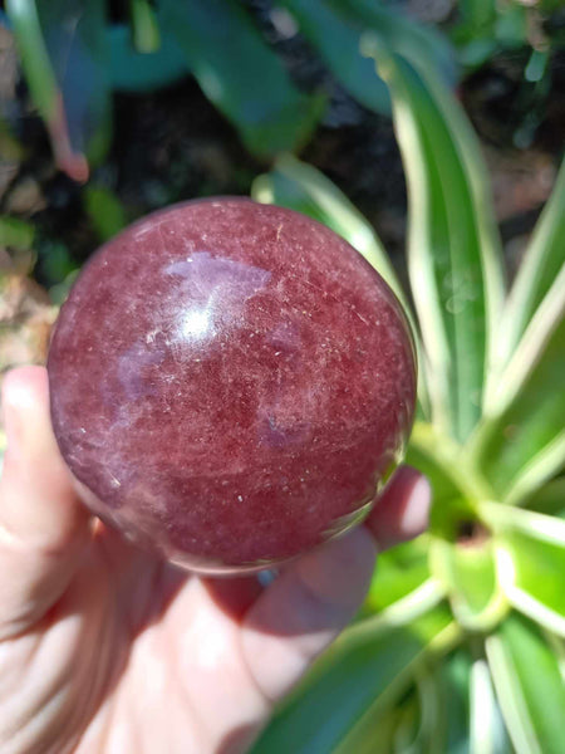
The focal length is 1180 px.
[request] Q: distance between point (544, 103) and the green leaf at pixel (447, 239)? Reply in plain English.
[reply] ~12.4 centimetres
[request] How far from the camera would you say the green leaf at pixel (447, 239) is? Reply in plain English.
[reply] Roughly 39.0 centimetres from the viewpoint.
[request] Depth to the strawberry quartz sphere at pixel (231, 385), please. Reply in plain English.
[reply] The depth is 24.2 centimetres.
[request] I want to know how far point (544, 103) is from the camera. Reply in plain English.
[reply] Roughly 48.1 centimetres from the viewpoint.
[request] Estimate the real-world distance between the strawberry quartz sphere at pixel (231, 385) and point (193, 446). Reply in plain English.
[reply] Best guess: 1.5 centimetres.
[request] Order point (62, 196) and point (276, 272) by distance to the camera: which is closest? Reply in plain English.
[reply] Point (276, 272) is nearer the lens.
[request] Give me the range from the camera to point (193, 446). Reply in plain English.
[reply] Close to 24.3 centimetres.
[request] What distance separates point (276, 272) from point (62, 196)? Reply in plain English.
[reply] Looks like 26.7 centimetres.
